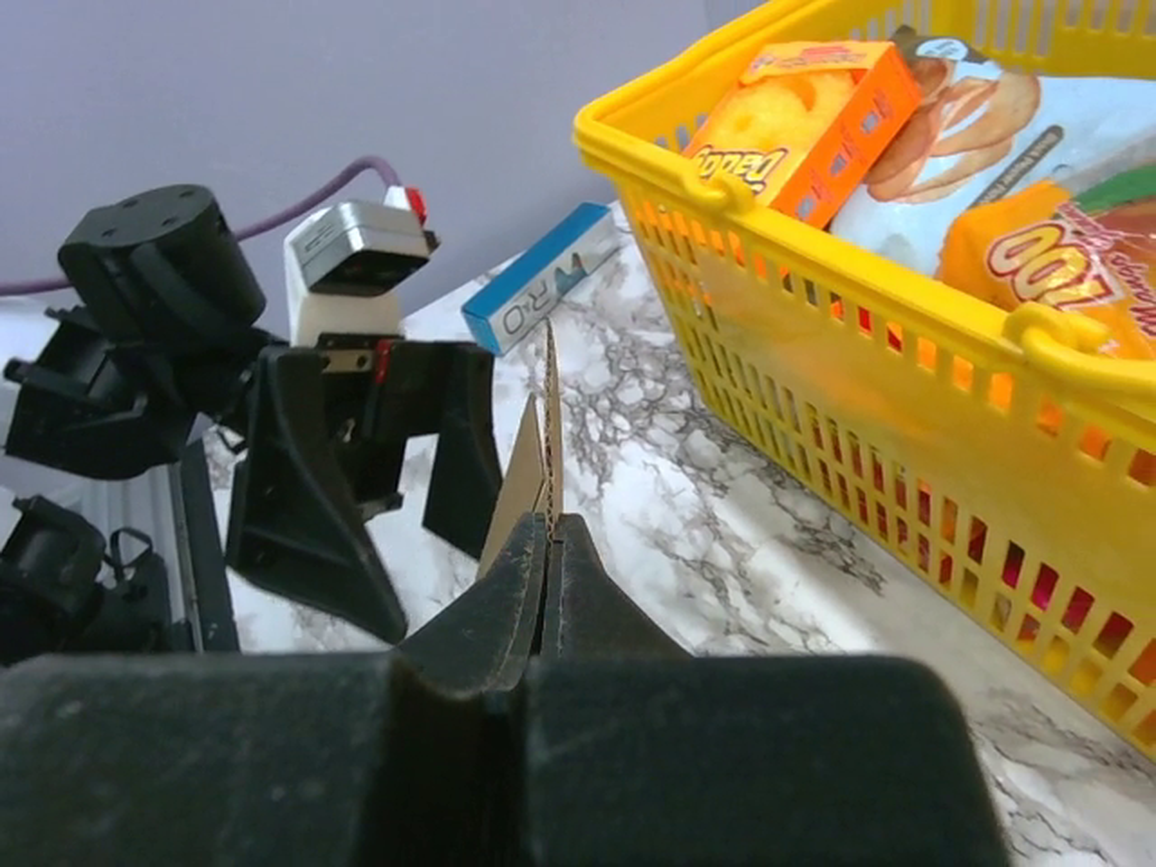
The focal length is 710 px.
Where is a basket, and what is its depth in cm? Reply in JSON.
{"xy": [985, 447], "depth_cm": 27.3}
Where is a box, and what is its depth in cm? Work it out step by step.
Location: (528, 289)
Edges: (524, 254), (561, 296)
Size in the image = sqrt((561 - 524)**2 + (296 - 254)**2) = 56 px
Actual size ~ 5.4 cm
Depth = focal length * actual size / size in the image = 710 * 5.4 / 56 = 68.5 cm
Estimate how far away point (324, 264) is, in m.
0.29
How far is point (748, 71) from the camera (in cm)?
42.8
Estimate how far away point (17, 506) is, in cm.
44.8
